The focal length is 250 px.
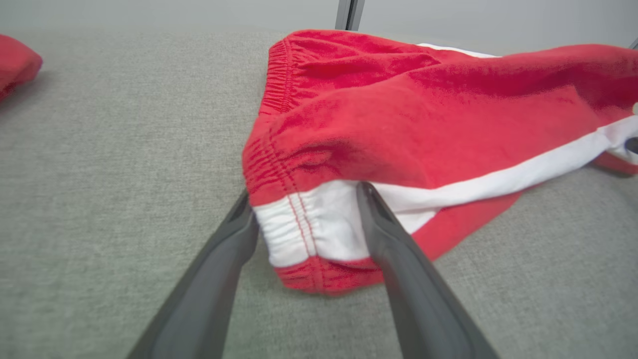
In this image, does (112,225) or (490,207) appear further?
(490,207)

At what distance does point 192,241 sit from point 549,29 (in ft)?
3.453

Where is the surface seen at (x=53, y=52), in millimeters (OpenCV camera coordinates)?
(-235, -107, 199)

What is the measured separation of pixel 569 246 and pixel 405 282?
0.147 m

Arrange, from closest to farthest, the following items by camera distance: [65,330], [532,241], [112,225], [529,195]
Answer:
[65,330] < [112,225] < [532,241] < [529,195]

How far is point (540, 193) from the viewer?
161 millimetres

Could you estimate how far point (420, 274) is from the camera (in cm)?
6.5

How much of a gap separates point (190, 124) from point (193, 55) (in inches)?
4.07

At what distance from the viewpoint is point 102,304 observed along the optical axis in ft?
0.296

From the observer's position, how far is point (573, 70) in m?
0.159

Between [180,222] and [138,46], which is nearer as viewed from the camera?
[180,222]

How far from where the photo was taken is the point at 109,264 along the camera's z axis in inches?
3.90

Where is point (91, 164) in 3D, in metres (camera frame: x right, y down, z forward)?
(-0.123, -0.005, 0.126)

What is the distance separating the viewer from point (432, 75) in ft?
0.511

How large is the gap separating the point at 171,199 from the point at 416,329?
118mm

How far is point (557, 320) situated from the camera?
11.2cm

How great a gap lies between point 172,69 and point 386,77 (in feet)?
0.559

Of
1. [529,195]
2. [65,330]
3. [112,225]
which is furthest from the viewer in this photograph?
[529,195]

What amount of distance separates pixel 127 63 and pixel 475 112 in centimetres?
26.8

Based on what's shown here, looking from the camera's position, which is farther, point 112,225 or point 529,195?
point 529,195

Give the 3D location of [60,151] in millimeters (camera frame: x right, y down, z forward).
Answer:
(-145, -12, 129)

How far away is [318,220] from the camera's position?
0.094 metres

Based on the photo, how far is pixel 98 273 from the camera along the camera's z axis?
0.096m
